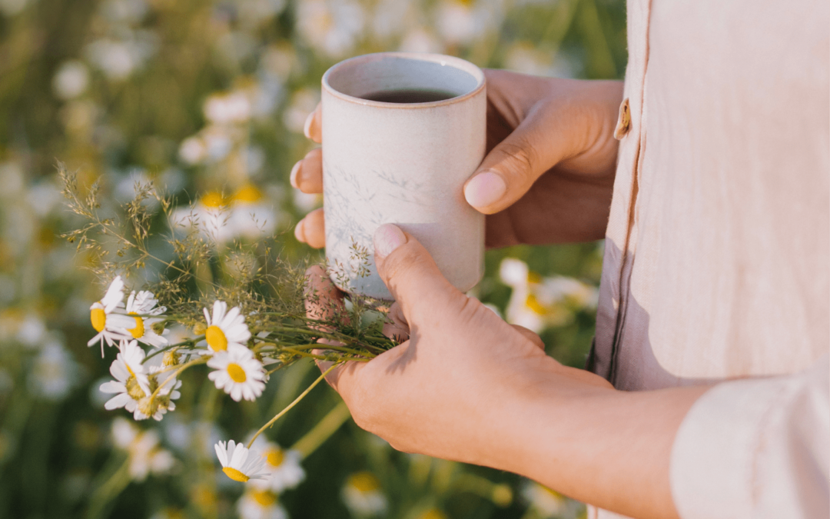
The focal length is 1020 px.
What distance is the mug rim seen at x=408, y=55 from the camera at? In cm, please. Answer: around 52.0 cm
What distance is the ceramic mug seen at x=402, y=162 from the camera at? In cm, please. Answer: around 46.5 cm
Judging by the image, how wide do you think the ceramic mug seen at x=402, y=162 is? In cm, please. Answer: around 7.3 cm
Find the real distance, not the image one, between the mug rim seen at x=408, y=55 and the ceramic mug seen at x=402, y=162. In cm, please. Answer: around 8.1 cm
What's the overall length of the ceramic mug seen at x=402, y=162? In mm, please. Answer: around 117 mm
